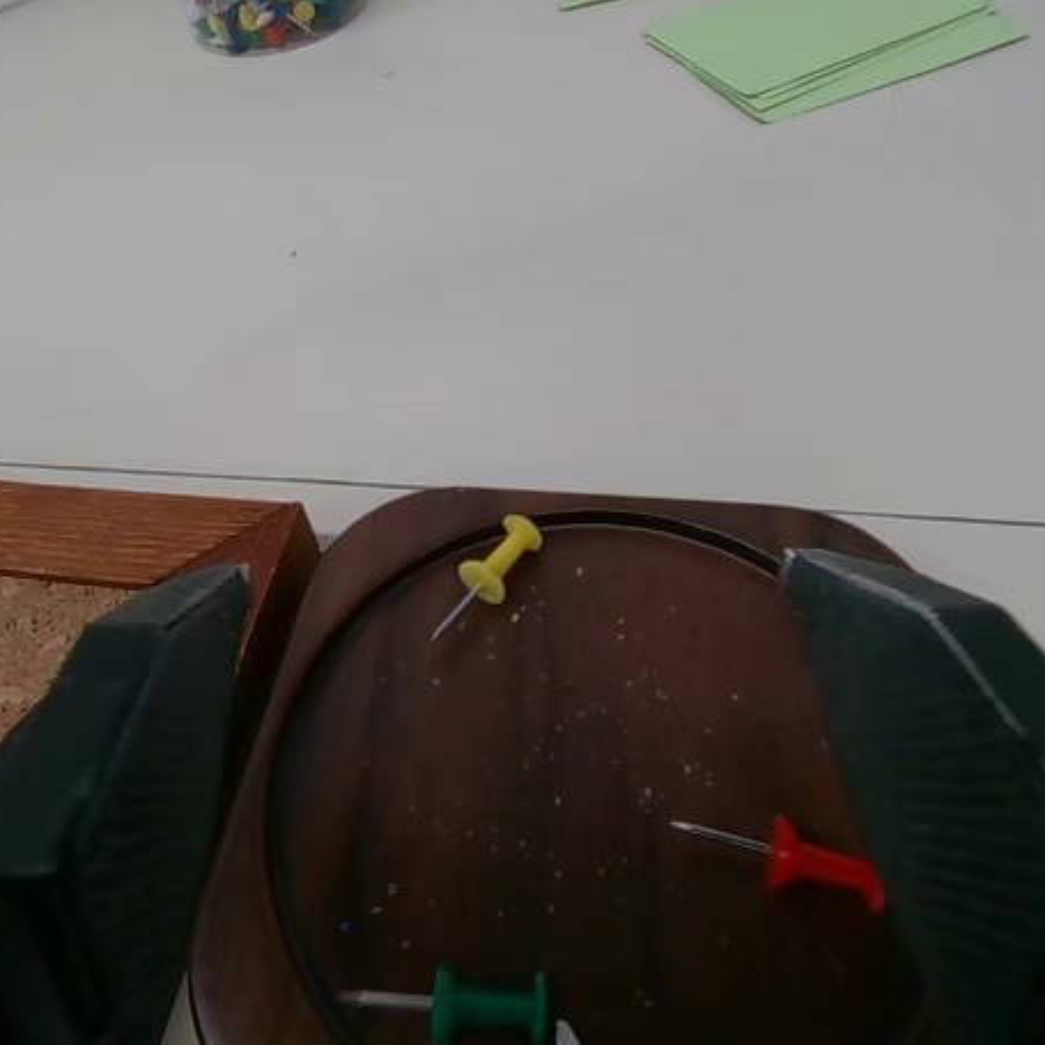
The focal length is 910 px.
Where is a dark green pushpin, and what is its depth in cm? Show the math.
Location: (460, 1009)
Edges: (347, 1004), (550, 1004)
Span in the image = 550 - 347 = 203 px
Actual span ≈ 2.5 cm
Distance from the camera = focal length * actual span / span in the image = 910 * 2.5 / 203 = 11.2 cm
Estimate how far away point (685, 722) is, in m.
0.129
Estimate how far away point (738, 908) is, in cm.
11.2
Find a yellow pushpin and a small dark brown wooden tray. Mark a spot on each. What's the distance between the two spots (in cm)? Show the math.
Yellow pushpin: at (481, 575), depth ≈ 14.4 cm
Small dark brown wooden tray: at (460, 802), depth ≈ 12.6 cm
Offset across the image ≈ 3.1 cm
Depth offset = 14.4 - 12.6 = 1.8 cm
Distance = sqrt(offset across the image^2 + depth offset^2) = sqrt(3.1^2 + 1.8^2) = 3.6 cm
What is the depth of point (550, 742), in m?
0.130
